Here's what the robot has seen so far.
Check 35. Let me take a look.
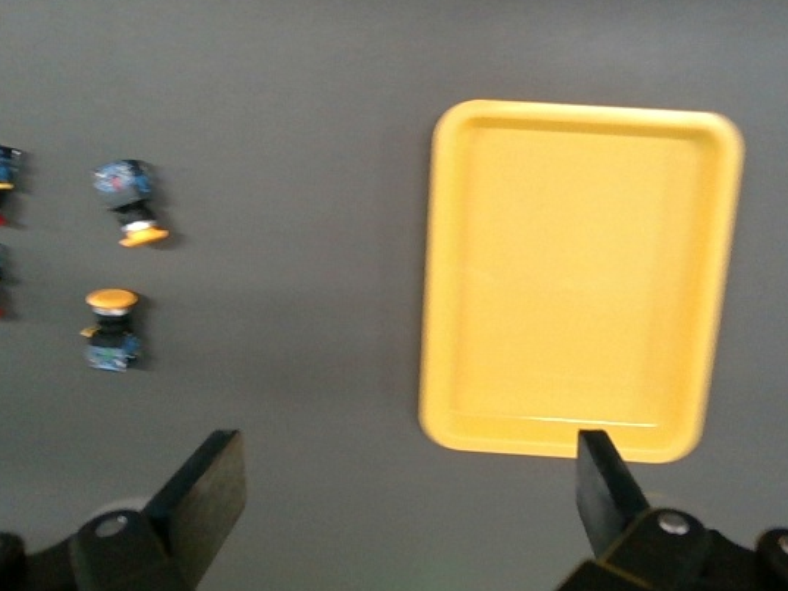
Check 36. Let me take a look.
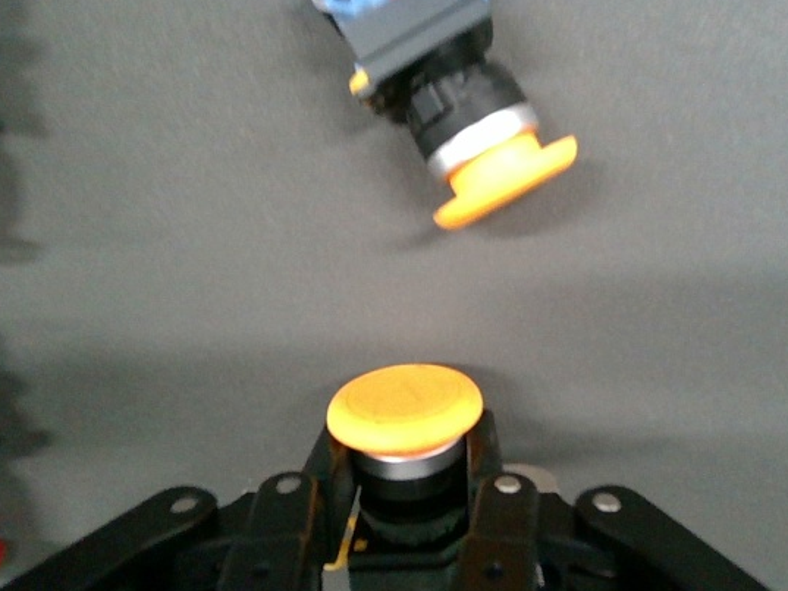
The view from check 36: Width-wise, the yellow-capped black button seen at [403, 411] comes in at 4.0 centimetres.
